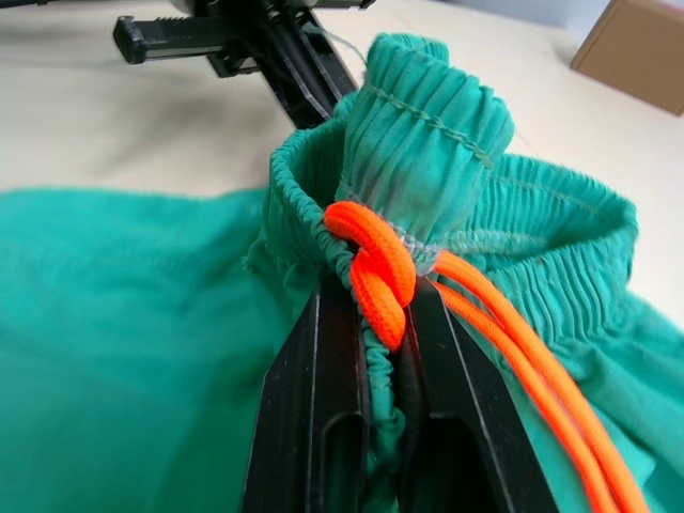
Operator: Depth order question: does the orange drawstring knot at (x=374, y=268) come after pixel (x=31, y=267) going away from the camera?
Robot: No
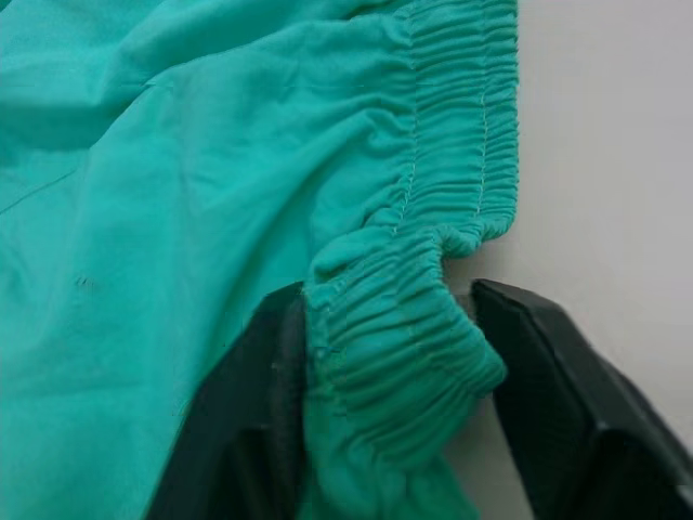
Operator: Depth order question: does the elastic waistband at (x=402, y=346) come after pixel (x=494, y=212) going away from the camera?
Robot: No
